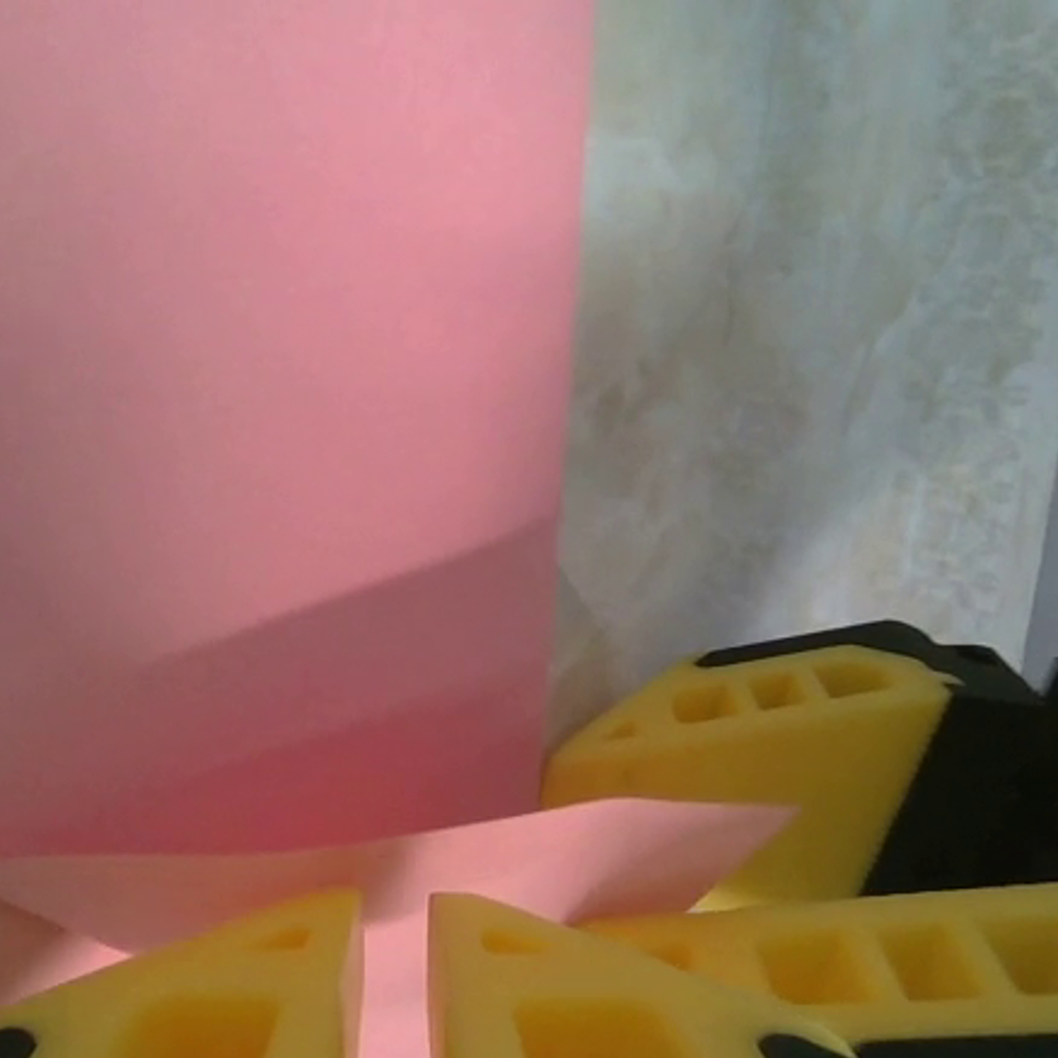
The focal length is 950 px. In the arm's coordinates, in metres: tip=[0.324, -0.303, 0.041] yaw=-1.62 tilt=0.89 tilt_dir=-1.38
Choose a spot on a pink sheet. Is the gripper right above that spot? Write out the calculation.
Pink sheet: at (160, 312)
Spot straight below the gripper: (239, 851)
Error right in the image: about -0.007 m
Error up in the image: about 0.059 m
Image right, in the arm's axes = (cos(yaw), sin(yaw)) = (cos(-1.62), sin(-1.62)) = (-0.049, -0.999)
Image up, in the arm's axes = (-sin(yaw), cos(yaw)) = (0.999, -0.049)
Move = error right * image right + error up * image up = -0.007 * (-0.049, -0.999) + 0.059 * (0.999, -0.049) = (0.059, 0.004) m
New position = tip + move = (0.324, -0.303) + (0.059, 0.004) = (0.383, -0.299) m
Length of the move = sqrt(0.059^2 + 0.004^2) = 0.059 m
Lined up (within 0.02 m)? 0.059 >= 0.02, so no
